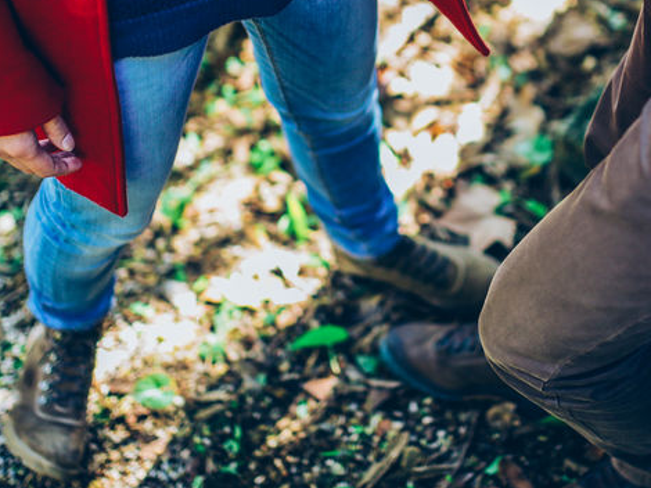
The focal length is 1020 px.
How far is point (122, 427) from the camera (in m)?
1.49
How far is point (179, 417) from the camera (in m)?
1.51
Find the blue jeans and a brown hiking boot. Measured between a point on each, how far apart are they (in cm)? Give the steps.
Blue jeans: at (310, 126), depth: about 136.9 cm
Brown hiking boot: at (428, 273), depth: about 157.3 cm
Gap in the image plane: about 27.4 cm
Depth gap = 157.3 - 136.9 = 20.4 cm
Distance = sqrt(gap in the image plane^2 + depth gap^2) = sqrt(27.4^2 + 20.4^2) = 34.2 cm
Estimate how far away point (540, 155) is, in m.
1.81
